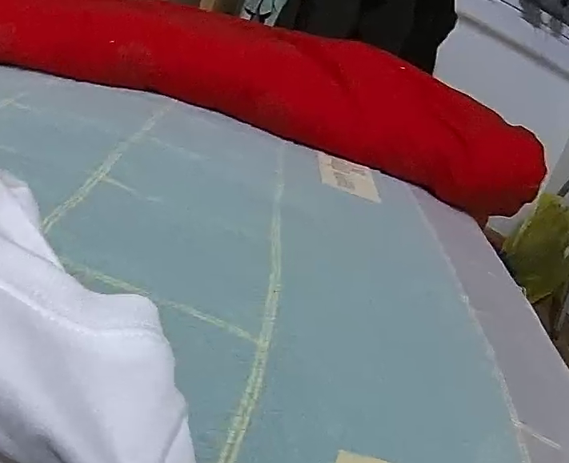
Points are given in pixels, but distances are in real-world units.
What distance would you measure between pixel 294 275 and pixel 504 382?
18.3 centimetres

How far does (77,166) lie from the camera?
0.489 m

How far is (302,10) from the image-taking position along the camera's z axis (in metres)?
1.498

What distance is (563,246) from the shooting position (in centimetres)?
206.5

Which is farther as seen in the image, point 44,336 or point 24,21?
point 24,21

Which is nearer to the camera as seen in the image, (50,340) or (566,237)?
(50,340)

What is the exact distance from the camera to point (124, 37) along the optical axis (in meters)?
0.752

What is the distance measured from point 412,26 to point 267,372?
187.2 cm

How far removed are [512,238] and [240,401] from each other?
220.1 cm

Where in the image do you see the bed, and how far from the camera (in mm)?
(341,319), 413 mm

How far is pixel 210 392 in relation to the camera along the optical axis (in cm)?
28.9

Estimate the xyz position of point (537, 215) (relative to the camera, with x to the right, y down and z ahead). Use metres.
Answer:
(0.975, -0.101, 2.160)

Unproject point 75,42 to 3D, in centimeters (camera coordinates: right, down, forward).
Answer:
(-26.2, -26.2, 73.6)

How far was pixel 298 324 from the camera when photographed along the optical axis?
15.05 inches

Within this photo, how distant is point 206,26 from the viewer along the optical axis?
2.711ft

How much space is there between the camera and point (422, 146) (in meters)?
0.814

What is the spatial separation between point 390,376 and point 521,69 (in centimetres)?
232.3

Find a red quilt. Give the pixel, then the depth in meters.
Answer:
(101, 38), 0.744 meters

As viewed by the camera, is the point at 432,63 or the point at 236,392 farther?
the point at 432,63
